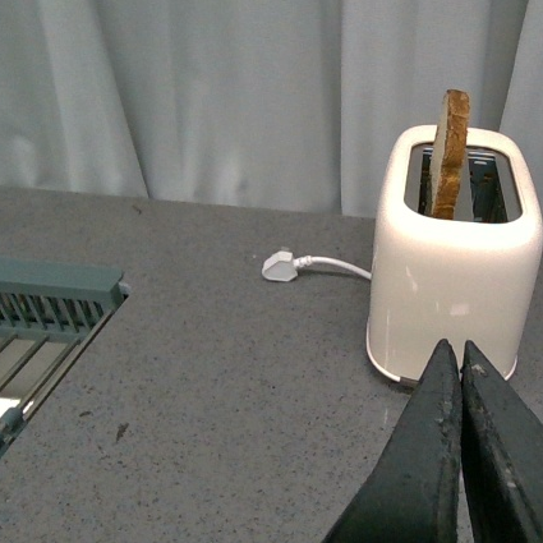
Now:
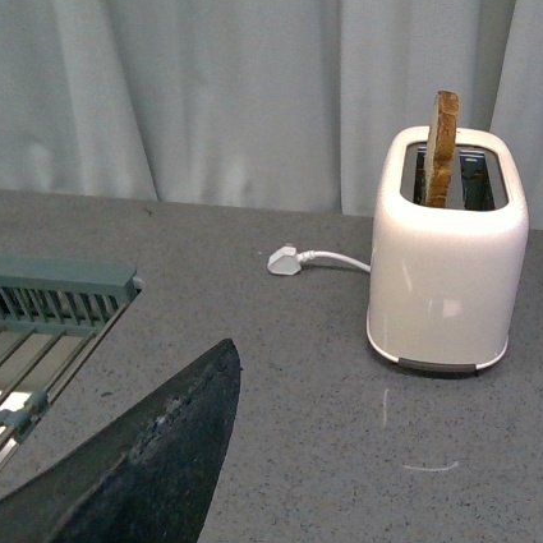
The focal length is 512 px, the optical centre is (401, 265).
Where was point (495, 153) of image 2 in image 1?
[506, 157]
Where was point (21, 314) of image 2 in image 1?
[1, 319]
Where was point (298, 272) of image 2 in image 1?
[294, 279]
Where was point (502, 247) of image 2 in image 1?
[515, 263]
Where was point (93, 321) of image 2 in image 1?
[78, 327]
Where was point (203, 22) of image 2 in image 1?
[195, 10]
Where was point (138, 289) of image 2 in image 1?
[125, 295]
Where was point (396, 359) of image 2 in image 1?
[398, 378]
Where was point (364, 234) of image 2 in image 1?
[365, 237]
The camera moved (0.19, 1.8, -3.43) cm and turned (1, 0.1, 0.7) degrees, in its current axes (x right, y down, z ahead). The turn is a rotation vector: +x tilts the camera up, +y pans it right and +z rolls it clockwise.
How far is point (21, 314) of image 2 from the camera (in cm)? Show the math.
In image 1: (1, 319)
Lens distortion: too large to triangulate
Depth by eye ~ 59.7 cm
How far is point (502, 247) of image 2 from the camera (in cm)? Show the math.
In image 1: (515, 263)
Lens distortion: small
Corrected for the turn = (515, 263) rotated by (-1, -0.1, -0.7) degrees = (514, 271)
Parallax in y = 271 - 247 = 24 px
Pixels from centre = 271 - 265 = 6 px
Depth = (focal length * move down - pixels from centre * move ahead) / parallax = (512 * 1.8 - 6 * (-3.43)) / 24 = (921.6 - (-20.58)) / 24 = 942.18 / 24 = 39.3 cm
